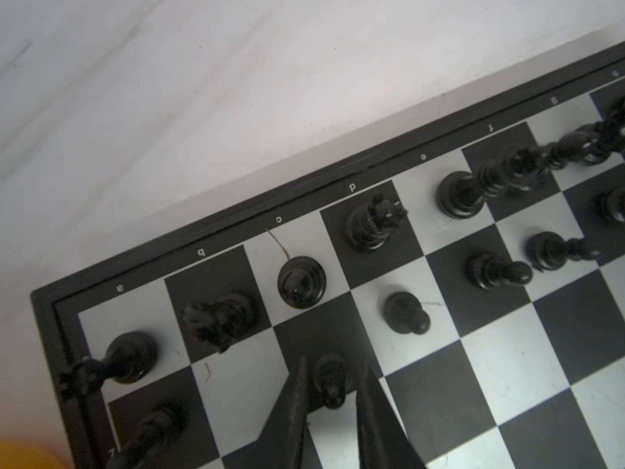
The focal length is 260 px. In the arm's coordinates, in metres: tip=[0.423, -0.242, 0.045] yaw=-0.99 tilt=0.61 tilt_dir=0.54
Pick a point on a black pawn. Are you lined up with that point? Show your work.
Black pawn: pixel (329, 379)
Spot straight below the gripper: (330, 372)
Gap right in the picture ≈ 0.000 m
Gap up in the picture ≈ -0.002 m
Picture right, in the arm's axes = (cos(yaw), sin(yaw)) = (cos(-0.99), sin(-0.99)) = (0.549, -0.836)
Picture up, in the arm's axes = (-sin(yaw), cos(yaw)) = (0.836, 0.549)
Move = gap right × picture right + gap up × picture up = 0.000 × (0.549, -0.836) + (-0.002) × (0.836, 0.549) = (-0.002, -0.001) m
Target = tip + move = (0.423, -0.242) + (-0.002, -0.001) = (0.421, -0.243) m
Length of the move = √((-0.002)² + (-0.001)²) = 0.002 m
Lined up (within 0.02 m)? 0.002 < 0.02, so yes
